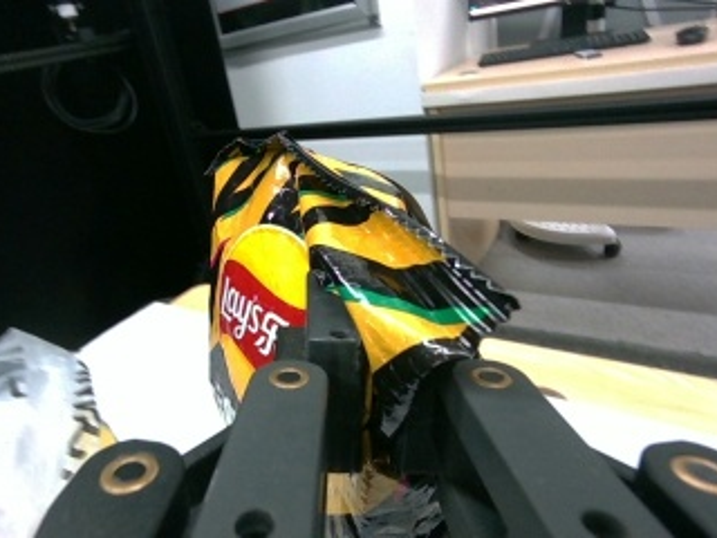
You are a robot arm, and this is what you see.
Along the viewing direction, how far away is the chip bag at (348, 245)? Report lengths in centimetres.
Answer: about 9.7 centimetres
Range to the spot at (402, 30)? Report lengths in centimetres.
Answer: about 133.9 centimetres
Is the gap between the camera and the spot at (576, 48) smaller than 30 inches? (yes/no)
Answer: no
